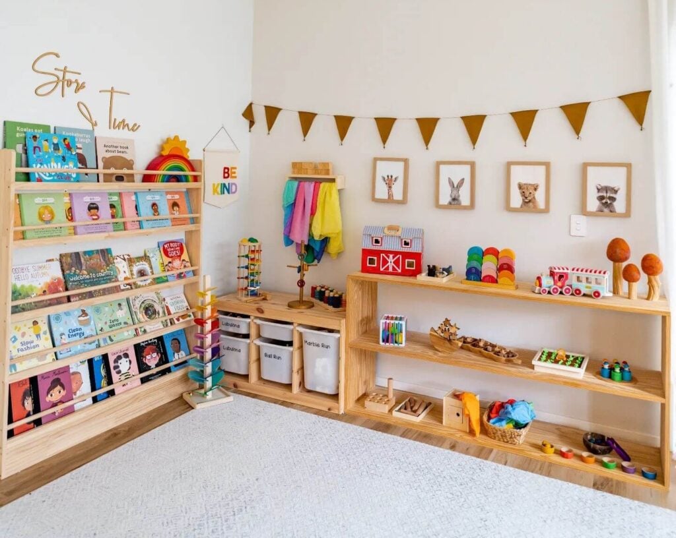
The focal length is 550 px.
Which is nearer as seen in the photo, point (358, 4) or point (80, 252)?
point (80, 252)

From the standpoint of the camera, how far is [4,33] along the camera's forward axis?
2.33 metres

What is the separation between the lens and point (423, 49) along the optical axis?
3.12 meters

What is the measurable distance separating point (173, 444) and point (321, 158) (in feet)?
6.21

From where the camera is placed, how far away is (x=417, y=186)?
10.6 ft

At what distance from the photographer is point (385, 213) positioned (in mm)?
3326

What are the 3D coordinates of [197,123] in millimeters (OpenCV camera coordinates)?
(-861, -893, 3377)

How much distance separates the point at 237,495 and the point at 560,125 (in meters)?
2.33

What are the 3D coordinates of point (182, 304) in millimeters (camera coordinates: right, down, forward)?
(-920, 213, 3256)

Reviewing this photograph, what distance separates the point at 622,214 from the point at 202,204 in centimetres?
229

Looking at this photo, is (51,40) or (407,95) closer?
(51,40)

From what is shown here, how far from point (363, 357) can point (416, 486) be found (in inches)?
39.1

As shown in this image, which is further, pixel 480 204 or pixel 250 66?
pixel 250 66

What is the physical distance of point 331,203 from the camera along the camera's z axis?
130 inches

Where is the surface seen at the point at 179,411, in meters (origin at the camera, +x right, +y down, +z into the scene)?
(-0.88, 0.79, 3.04)

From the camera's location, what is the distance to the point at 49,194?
8.26 feet

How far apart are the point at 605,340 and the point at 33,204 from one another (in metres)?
2.80

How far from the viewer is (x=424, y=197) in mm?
3203

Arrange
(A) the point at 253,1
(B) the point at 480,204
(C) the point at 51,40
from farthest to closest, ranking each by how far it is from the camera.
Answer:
(A) the point at 253,1 > (B) the point at 480,204 > (C) the point at 51,40

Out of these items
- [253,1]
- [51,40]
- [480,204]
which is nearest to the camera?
[51,40]

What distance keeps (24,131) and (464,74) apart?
86.8 inches

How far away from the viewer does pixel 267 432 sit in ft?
9.21

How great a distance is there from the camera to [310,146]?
3.53 meters
